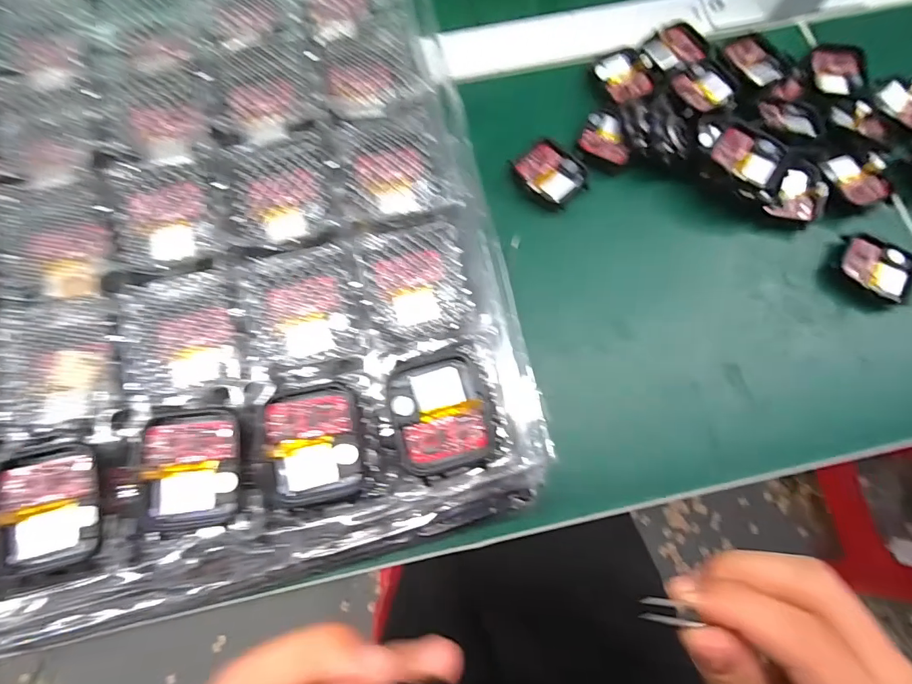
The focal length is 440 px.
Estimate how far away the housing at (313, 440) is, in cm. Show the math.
Edge pixels: (313, 390), (313, 504)
Physical size ~ 4.4 cm
Size in the image = 504 - 390 = 114 px
Depth = focal length * physical size / size in the image = 440 * 4.4 / 114 = 17.0 cm
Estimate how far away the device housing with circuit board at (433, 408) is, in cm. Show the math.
Edge pixels: (425, 360), (451, 470)
Physical size ~ 4.4 cm
Size in the image = sqrt((451 - 425)**2 + (470 - 360)**2) = 113 px
Depth = focal length * physical size / size in the image = 440 * 4.4 / 113 = 17.1 cm
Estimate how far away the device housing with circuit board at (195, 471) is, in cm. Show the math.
Edge pixels: (188, 411), (188, 530)
Physical size ~ 4.5 cm
Size in the image = 530 - 411 = 119 px
Depth = focal length * physical size / size in the image = 440 * 4.5 / 119 = 16.6 cm
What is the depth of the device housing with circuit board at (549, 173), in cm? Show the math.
Edge pixels: (526, 151), (573, 198)
Physical size ~ 4.3 cm
Size in the image = sqrt((573 - 526)**2 + (198 - 151)**2) = 66 px
Depth = focal length * physical size / size in the image = 440 * 4.3 / 66 = 28.7 cm
